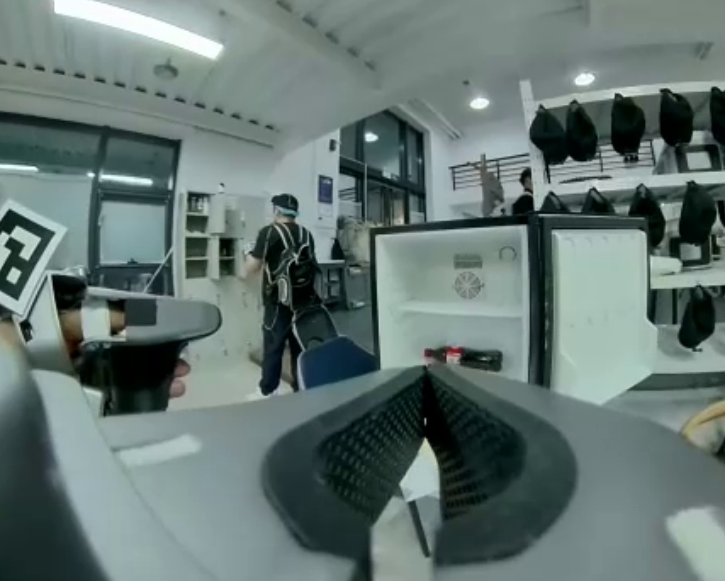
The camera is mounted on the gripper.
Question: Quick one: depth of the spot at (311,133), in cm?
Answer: roughly 326.9 centimetres

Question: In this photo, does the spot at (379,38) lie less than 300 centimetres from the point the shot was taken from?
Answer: yes

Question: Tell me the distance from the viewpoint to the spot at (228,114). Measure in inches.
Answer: roughly 119.3 inches

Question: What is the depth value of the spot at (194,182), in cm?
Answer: roughly 306.0 centimetres

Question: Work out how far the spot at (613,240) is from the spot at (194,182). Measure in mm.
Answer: roughly 4078 millimetres

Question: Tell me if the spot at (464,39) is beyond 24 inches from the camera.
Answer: yes

